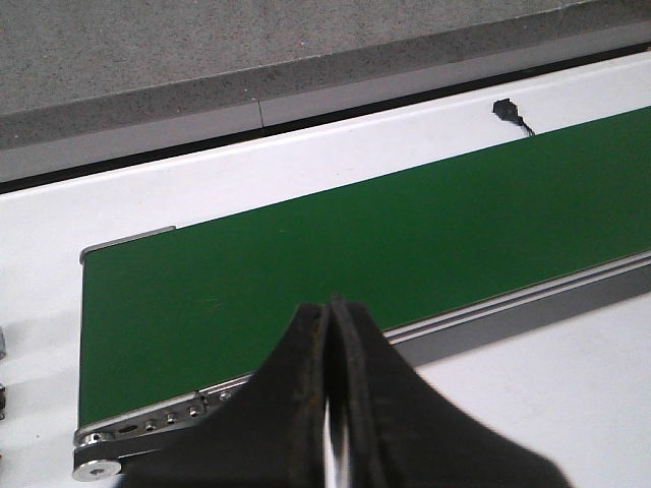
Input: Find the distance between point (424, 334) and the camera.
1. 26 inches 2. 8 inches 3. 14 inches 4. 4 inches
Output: 3
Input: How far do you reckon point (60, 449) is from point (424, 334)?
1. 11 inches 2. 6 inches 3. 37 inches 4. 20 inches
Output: 1
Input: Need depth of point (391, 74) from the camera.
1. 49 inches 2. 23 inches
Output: 2
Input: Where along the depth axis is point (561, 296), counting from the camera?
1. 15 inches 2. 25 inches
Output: 1
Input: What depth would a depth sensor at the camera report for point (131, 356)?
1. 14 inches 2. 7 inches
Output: 1
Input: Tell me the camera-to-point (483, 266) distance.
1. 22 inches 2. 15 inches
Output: 2
